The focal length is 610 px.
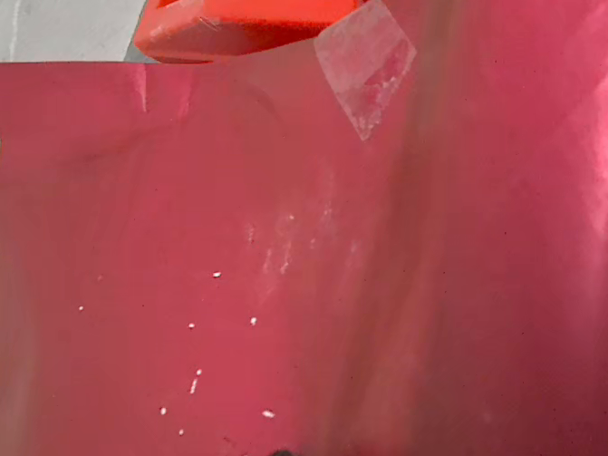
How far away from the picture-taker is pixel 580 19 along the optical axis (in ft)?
0.213

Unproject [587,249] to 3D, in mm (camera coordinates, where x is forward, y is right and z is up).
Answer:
(63, 31, -3)

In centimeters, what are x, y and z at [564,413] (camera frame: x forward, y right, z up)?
(6.4, 2.9, -1.9)

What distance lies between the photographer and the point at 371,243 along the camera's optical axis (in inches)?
4.17

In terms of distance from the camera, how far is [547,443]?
6.5 cm

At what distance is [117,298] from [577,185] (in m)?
0.127

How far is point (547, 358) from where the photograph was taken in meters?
0.065

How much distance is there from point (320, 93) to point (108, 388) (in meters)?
0.078

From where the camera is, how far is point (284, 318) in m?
0.127

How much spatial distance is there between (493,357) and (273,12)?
159 millimetres

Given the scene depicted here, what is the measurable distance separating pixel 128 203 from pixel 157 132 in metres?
0.019

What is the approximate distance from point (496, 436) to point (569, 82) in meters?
0.040

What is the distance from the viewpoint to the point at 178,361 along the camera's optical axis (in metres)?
0.145

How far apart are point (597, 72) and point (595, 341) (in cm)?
2.9

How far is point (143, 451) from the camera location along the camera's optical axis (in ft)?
0.480

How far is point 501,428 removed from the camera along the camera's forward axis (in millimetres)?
69

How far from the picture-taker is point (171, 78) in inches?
7.26

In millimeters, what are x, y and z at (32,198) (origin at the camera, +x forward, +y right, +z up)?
(209, -72, 10)
